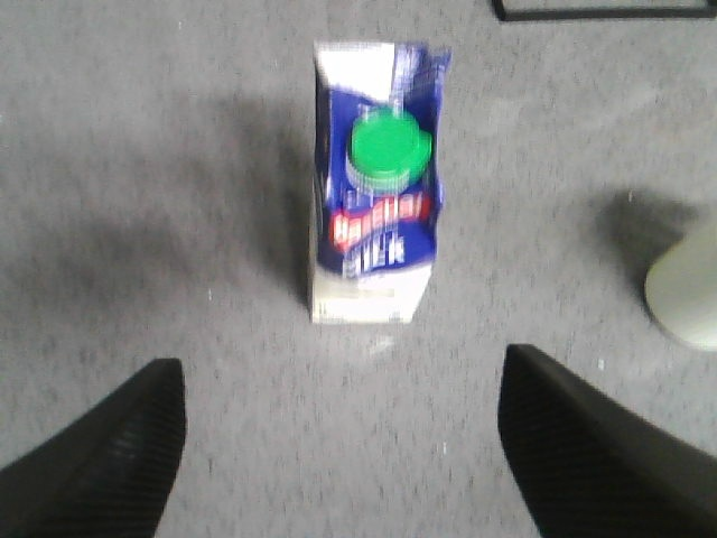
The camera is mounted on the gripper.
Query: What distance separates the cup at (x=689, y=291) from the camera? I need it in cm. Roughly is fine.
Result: 37 cm
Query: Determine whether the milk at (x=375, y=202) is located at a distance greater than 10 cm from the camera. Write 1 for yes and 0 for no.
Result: 1
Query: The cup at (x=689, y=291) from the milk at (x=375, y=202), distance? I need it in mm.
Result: 247 mm
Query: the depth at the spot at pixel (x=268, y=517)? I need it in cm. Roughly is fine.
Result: 36 cm
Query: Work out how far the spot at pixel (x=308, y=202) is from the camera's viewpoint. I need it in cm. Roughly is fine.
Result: 46 cm
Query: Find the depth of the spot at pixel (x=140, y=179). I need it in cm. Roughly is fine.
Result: 46 cm
